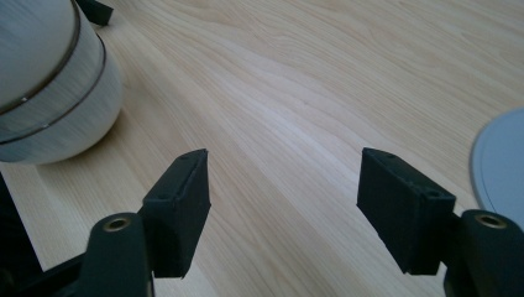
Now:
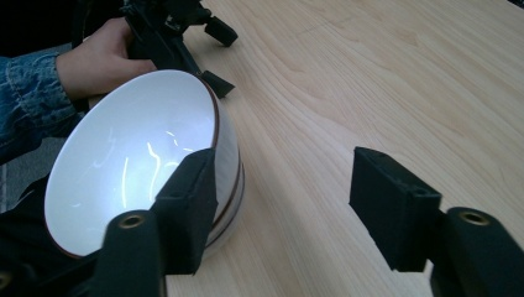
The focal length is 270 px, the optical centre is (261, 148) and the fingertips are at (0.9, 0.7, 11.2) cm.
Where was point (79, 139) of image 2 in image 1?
out of view
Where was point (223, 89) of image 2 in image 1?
[102, 15]
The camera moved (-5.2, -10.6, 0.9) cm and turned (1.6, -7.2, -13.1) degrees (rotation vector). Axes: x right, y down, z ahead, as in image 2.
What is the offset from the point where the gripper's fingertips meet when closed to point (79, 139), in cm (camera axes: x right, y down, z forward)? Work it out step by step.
Same point in image 1: out of view, so can't triangulate
Estimated depth ≈ 20.5 cm
Right of the camera ≈ -14.0 cm
Down from the camera ≈ -0.7 cm
Offset = (right, down, depth) − fingertips = (-14.0, -0.7, 20.5) − (0.9, 0.7, 11.2) = (-14.9, -1.4, 9.3) cm
Would the fingertips close on that exact spot? no
